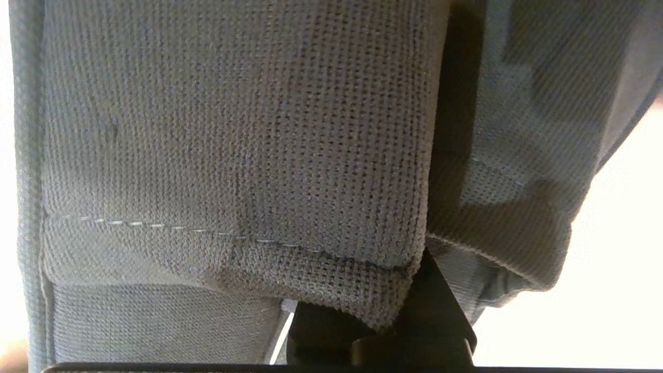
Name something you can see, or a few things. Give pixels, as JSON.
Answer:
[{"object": "slippers", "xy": [233, 129]}]

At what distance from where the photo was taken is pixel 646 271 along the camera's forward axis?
25.4 cm

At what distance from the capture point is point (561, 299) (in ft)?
0.914
